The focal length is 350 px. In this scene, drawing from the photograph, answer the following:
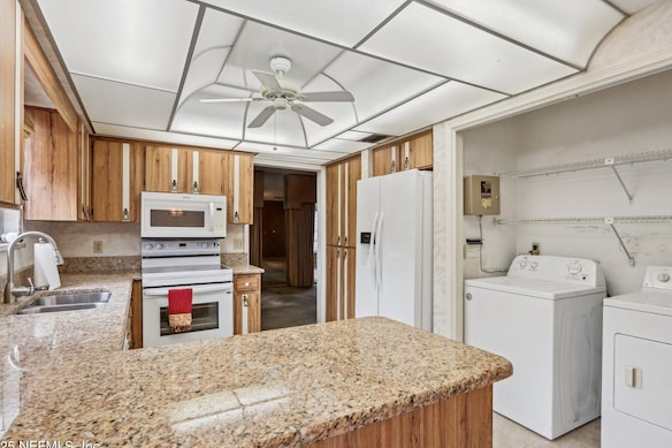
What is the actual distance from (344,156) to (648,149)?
2.71 meters

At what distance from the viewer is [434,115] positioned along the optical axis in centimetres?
269

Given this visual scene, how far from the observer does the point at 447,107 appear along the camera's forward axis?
8.29 ft

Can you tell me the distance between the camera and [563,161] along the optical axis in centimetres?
291

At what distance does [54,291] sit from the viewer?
232 cm

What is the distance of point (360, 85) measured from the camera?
2438mm

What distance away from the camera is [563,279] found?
2.63m

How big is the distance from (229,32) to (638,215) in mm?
2927

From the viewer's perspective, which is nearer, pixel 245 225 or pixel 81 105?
pixel 81 105

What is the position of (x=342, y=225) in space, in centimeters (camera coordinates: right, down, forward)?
(8, 1, 427)

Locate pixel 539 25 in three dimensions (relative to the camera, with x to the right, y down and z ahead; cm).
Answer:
(93, -90, 158)

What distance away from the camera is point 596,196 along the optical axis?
270cm

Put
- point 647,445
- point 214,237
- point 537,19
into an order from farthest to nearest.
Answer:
point 214,237
point 647,445
point 537,19

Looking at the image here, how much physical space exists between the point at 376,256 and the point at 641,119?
2195 mm

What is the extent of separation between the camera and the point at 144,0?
1352 millimetres

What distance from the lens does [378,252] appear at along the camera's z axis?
315cm

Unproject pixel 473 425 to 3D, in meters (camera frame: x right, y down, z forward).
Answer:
(0.38, 0.55, 0.97)

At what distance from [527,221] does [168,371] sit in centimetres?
293

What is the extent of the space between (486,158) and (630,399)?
1925 mm

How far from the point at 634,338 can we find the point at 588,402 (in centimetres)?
81

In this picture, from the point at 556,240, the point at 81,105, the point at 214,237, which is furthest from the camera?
the point at 214,237

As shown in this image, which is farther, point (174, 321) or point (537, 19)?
point (174, 321)

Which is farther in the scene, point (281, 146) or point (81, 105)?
point (281, 146)
